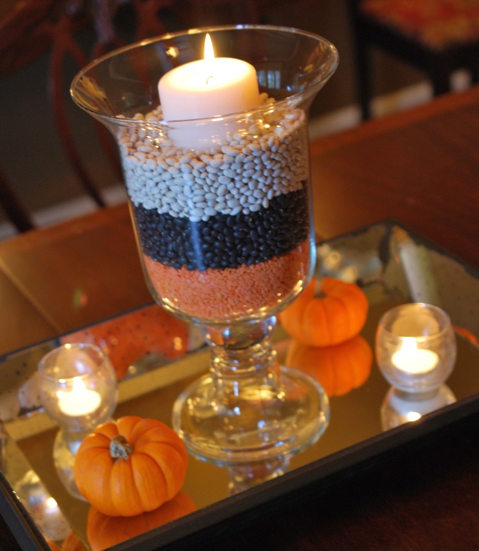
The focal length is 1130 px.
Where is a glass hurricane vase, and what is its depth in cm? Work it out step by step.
Pixel: (224, 225)
Edge pixels: (198, 29), (257, 479)
Size in pixels = √((257 - 198)² + (479 - 29)²) = 454 px
Actual size ≈ 33.2 cm
Distance from the camera = focal length · actual size / size in pixels = 1130 · 33.2 / 454 = 82.6 cm
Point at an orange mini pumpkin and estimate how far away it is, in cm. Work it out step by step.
Pixel: (131, 466)
Edge pixels: (75, 480), (185, 451)
Size in pixels = √((185 - 75)² + (480 - 451)²) = 114 px
Actual size ≈ 8.1 cm
Distance from the camera = focal length · actual size / size in pixels = 1130 · 8.1 / 114 = 80.3 cm
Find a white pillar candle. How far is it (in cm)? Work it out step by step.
Pixel: (206, 97)
Edge pixels: (171, 126), (248, 63)
Size in pixels = √((248 - 171)² + (126 - 63)²) = 99 px
Actual size ≈ 6.9 cm
Distance from the camera = focal length · actual size / size in pixels = 1130 · 6.9 / 99 = 78.8 cm
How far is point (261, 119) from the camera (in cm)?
76.2
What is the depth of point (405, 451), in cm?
81.3
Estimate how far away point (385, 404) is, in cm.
90.2
